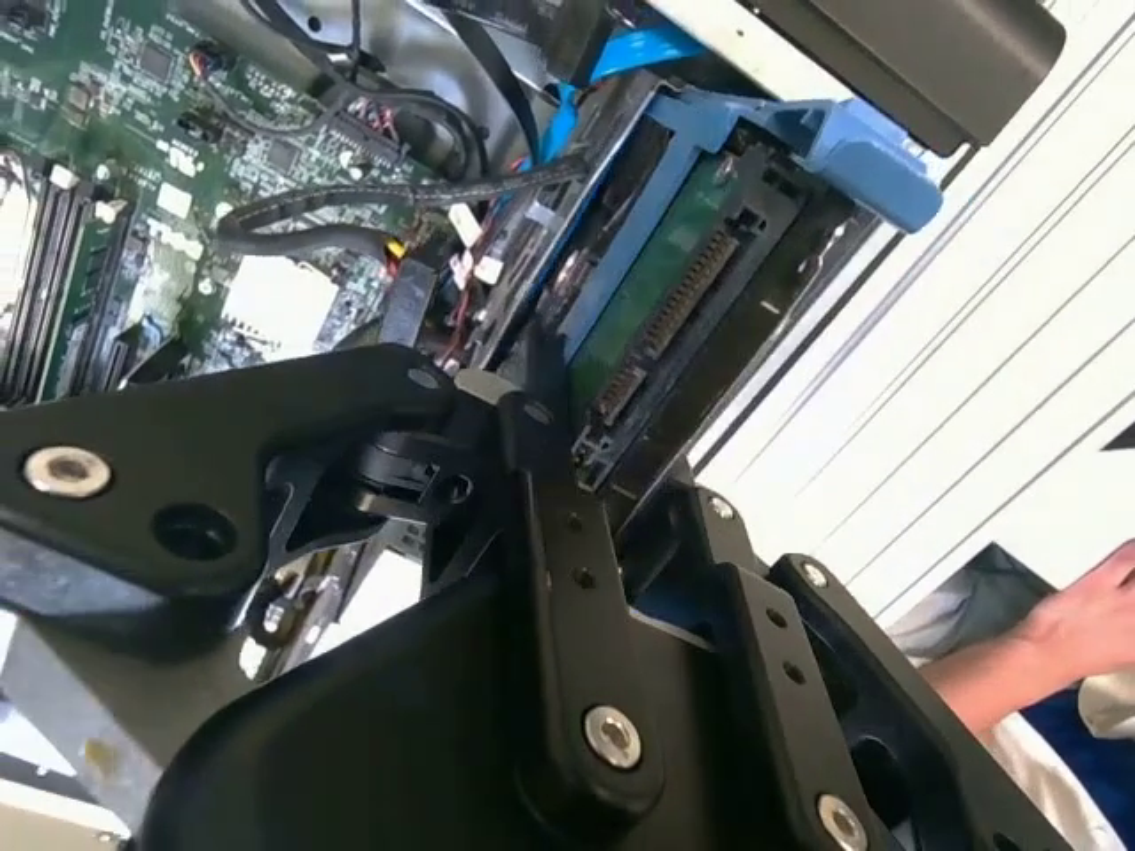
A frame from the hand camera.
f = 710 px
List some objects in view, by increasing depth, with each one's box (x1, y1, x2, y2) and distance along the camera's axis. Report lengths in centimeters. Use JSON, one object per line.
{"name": "blue plastic drive bracket", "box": [752, 99, 942, 232], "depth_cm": 9.5}
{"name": "black cable", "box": [216, 156, 591, 259], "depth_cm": 17.0}
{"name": "black cable", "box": [447, 14, 541, 161], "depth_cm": 21.4}
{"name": "black cable", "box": [200, 76, 351, 138], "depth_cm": 30.1}
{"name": "green motherboard", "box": [0, 0, 426, 404], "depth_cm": 31.7}

